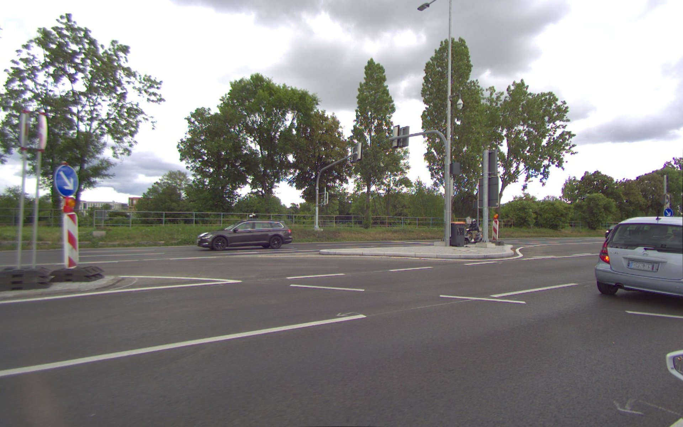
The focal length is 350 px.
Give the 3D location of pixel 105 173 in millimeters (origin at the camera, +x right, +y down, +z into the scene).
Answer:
(-18589, -3218, 27308)

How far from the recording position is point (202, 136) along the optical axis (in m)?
31.6

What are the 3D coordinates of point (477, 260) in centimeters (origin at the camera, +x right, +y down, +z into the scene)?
(444, 141, 1171)

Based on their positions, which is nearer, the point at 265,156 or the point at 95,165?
the point at 95,165

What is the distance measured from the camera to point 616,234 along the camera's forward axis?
6.46m

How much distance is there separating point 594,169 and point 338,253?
233ft

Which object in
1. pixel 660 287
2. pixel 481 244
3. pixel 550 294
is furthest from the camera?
pixel 481 244

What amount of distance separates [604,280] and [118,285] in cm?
907

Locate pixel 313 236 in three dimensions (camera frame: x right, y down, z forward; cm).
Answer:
(-240, 155, 2745)

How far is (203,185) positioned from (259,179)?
583 centimetres

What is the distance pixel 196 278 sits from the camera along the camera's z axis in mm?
8019

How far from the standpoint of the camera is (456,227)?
50.4 ft

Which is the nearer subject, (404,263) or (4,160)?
(404,263)

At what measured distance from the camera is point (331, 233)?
2854 centimetres

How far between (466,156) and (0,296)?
3647cm

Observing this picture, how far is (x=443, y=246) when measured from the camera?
14.3 metres

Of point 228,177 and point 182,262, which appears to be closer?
point 182,262

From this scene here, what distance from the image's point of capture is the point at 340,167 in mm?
34838

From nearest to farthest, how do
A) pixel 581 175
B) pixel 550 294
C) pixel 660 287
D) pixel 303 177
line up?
1. pixel 660 287
2. pixel 550 294
3. pixel 303 177
4. pixel 581 175

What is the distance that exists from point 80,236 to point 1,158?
42.9 feet

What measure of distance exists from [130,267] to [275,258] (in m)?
4.21

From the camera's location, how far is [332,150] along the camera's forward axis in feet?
109

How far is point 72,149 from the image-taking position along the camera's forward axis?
25883 mm
